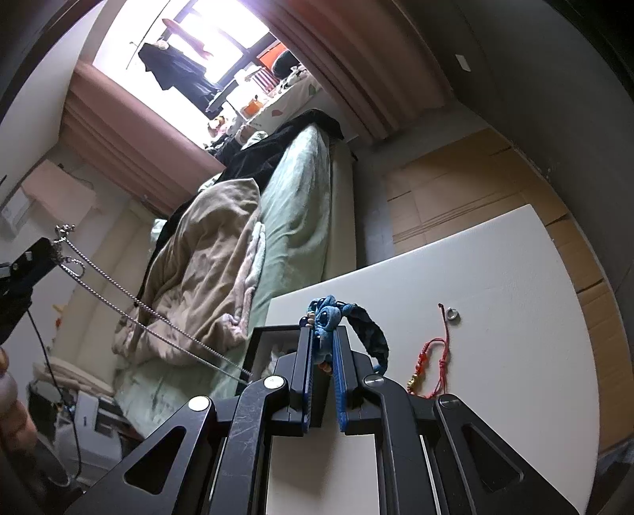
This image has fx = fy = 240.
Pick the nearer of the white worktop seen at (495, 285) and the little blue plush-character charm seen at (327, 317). The little blue plush-character charm
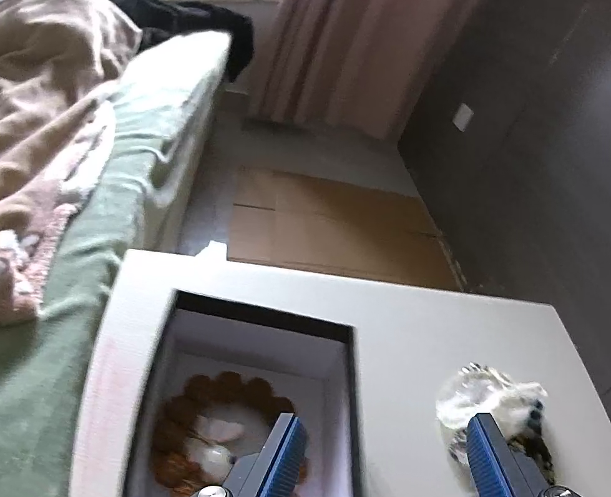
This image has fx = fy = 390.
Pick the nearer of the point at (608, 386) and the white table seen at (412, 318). The white table seen at (412, 318)
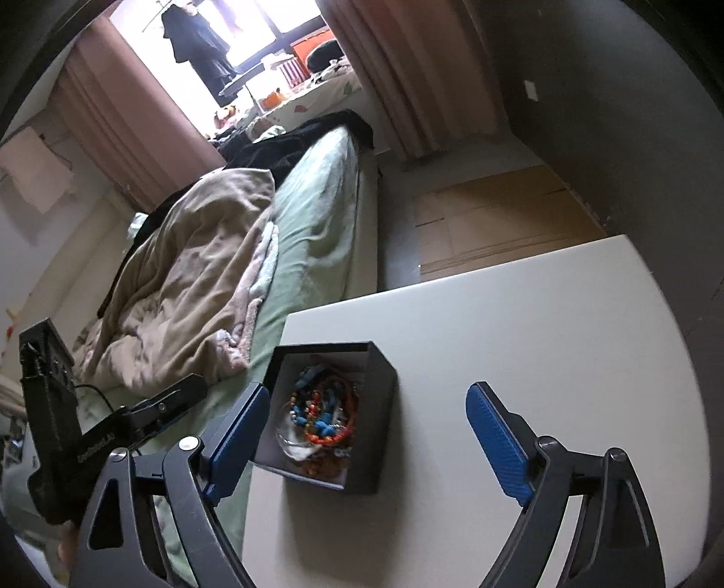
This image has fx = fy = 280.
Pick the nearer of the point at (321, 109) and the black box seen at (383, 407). The black box seen at (383, 407)
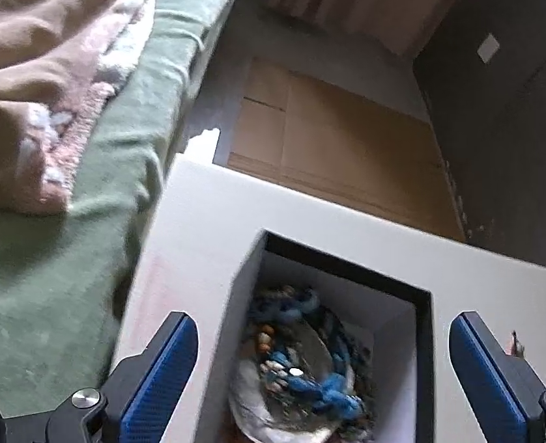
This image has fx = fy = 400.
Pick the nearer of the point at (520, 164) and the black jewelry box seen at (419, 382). The black jewelry box seen at (419, 382)
